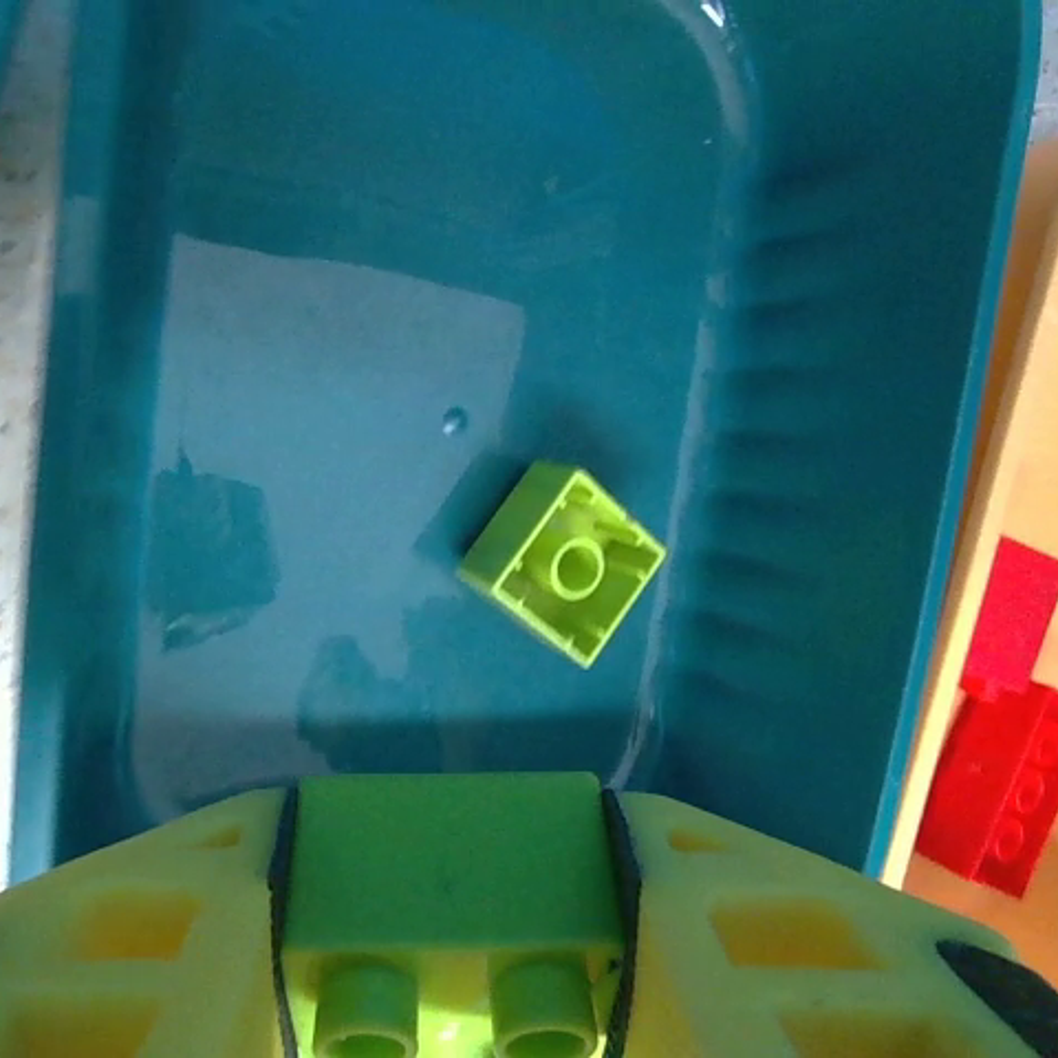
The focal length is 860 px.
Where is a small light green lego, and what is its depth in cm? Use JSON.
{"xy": [563, 556], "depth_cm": 19.1}
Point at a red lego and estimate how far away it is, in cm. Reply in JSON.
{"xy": [1012, 750], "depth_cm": 25.7}
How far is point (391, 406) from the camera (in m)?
0.187
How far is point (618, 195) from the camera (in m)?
0.201
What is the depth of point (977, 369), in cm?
16.4
